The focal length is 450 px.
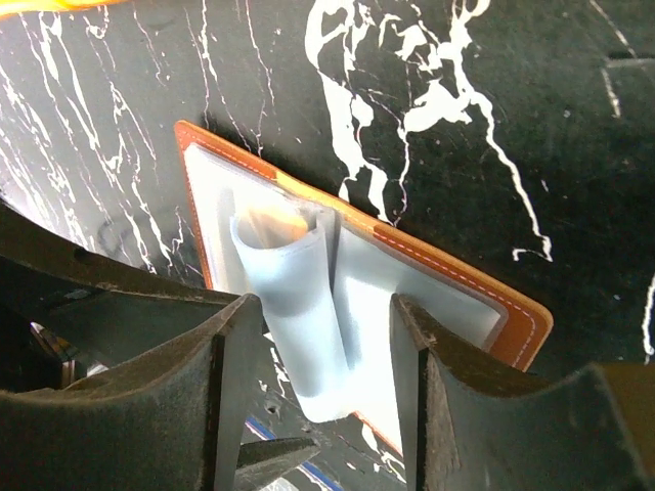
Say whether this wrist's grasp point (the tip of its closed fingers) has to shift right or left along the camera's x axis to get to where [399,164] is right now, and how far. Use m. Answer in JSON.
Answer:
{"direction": "right", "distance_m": 0.022}

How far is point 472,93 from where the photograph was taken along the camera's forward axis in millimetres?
102

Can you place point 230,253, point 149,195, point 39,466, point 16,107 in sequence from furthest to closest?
point 16,107, point 149,195, point 230,253, point 39,466

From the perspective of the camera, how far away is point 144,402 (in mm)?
62

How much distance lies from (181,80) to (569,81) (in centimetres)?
14.5

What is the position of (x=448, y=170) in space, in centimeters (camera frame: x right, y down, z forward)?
(3.2, -2.0, 11.6)

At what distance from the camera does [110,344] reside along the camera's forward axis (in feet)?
0.570

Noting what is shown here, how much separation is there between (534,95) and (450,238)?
1.82 inches

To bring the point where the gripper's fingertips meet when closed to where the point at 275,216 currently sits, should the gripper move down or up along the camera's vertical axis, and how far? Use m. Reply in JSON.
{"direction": "up", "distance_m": 0.029}

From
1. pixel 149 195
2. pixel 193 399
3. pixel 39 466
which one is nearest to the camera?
pixel 39 466

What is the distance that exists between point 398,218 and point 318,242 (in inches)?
1.08

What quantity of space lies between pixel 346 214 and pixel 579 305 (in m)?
0.074

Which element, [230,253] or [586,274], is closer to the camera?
[586,274]

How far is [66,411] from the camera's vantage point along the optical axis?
0.045 meters

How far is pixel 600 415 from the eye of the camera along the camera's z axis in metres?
0.034

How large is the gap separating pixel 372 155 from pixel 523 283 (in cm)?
5.6

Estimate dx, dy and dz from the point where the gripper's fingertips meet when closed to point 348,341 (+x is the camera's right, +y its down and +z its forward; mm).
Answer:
(10, 19, 27)

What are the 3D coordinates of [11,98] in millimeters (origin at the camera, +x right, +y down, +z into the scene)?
(-242, -112, 348)

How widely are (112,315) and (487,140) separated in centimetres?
13.8

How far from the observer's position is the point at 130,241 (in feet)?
1.058

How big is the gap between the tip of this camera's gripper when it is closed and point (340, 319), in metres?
0.027

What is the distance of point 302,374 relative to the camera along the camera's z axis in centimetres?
17.8

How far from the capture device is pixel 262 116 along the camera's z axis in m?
0.157

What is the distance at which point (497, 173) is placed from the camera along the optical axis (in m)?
0.107

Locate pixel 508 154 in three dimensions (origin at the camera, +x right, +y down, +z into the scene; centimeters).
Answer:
(4.3, -2.1, 10.3)

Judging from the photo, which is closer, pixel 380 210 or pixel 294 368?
pixel 380 210

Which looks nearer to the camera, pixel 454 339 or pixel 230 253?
pixel 454 339
